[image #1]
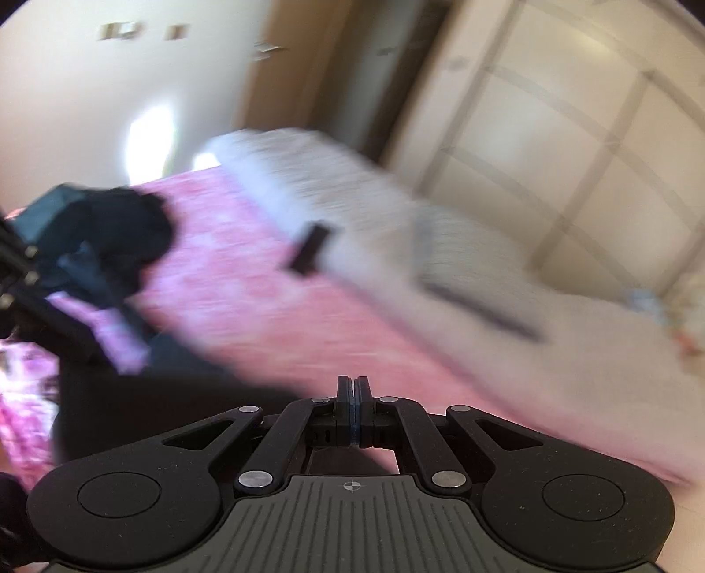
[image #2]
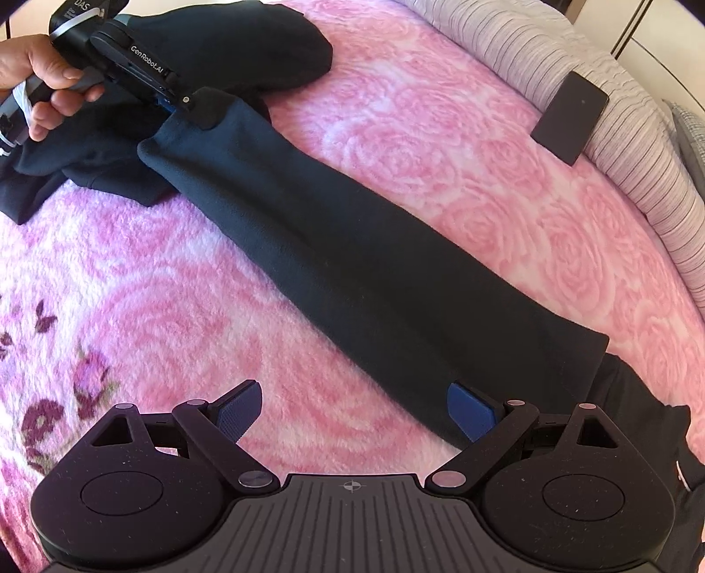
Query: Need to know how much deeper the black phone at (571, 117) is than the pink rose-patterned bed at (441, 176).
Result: By about 46 millimetres.
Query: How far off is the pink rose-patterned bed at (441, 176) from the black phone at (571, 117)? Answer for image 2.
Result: Estimated: 272 millimetres.
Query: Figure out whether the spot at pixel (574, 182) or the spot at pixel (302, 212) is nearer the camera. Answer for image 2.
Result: The spot at pixel (302, 212), it seems.
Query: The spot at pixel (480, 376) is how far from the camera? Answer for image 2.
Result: It's roughly 202 millimetres from the lens.
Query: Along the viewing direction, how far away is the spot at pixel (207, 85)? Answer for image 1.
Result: Close to 1368 millimetres.
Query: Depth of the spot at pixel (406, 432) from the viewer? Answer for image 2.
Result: It's roughly 184 millimetres from the lens.
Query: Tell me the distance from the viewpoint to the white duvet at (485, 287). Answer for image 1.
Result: 710 millimetres from the camera.
